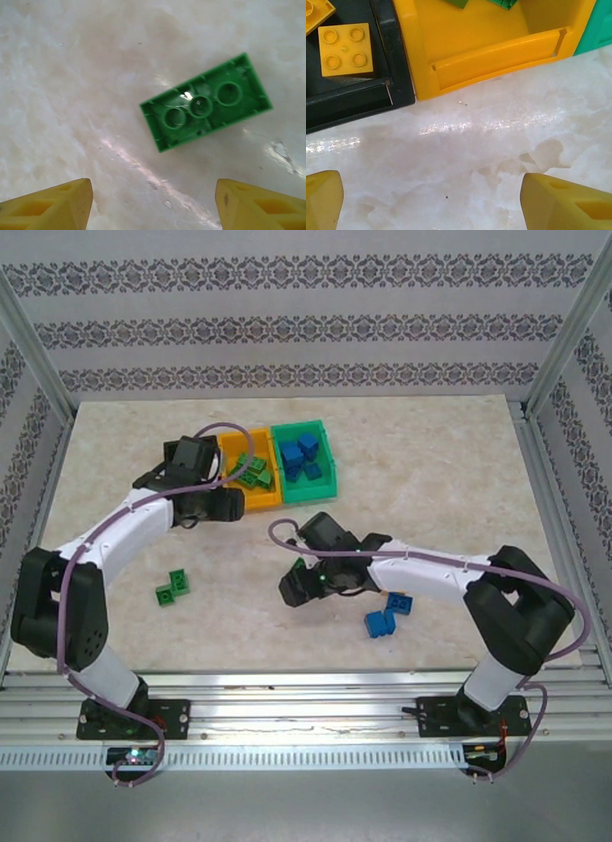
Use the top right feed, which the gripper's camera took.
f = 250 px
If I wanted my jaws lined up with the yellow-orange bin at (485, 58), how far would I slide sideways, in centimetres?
right: 3.5 centimetres

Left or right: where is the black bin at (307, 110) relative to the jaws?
left

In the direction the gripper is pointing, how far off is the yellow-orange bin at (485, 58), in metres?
0.088 metres

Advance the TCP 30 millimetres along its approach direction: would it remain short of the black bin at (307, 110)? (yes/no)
yes

